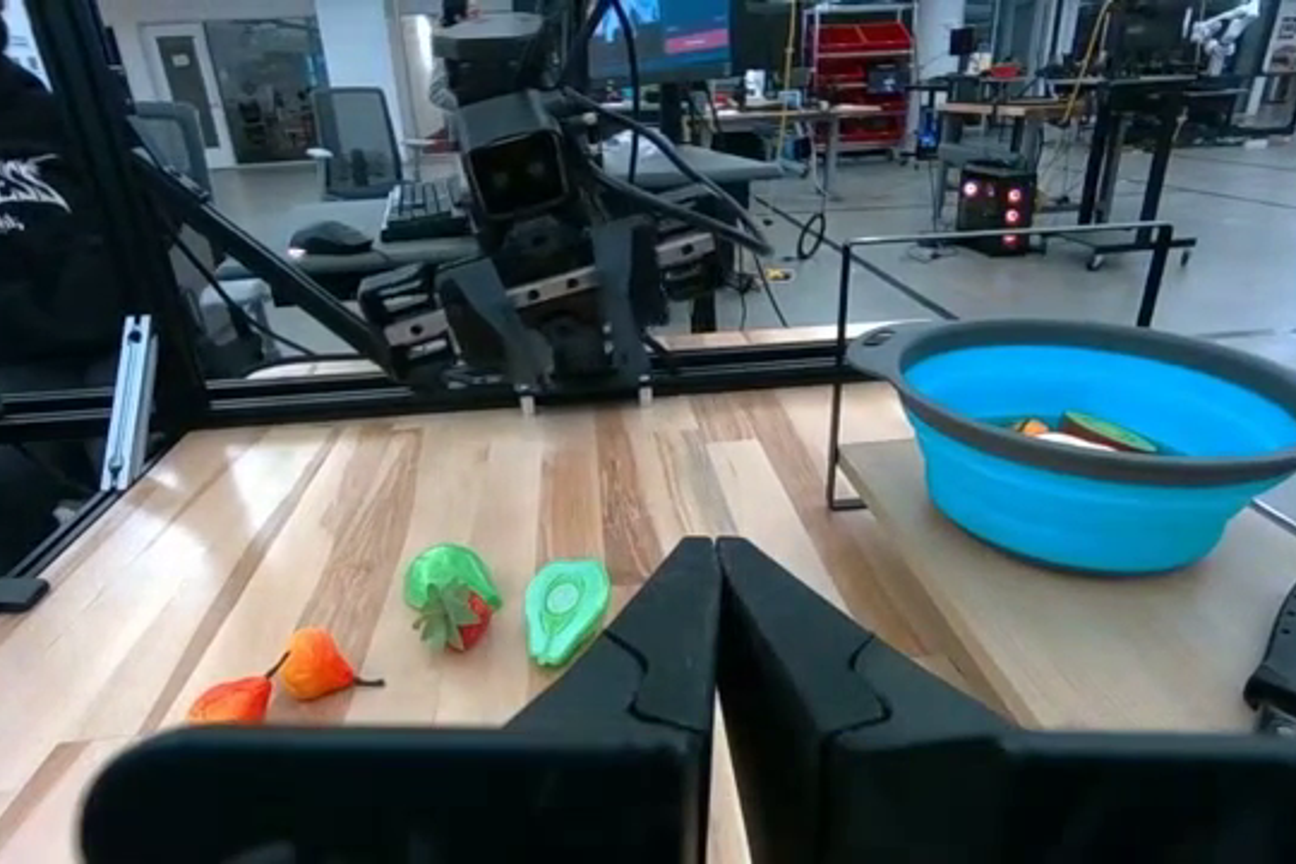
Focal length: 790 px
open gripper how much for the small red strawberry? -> Around 34mm
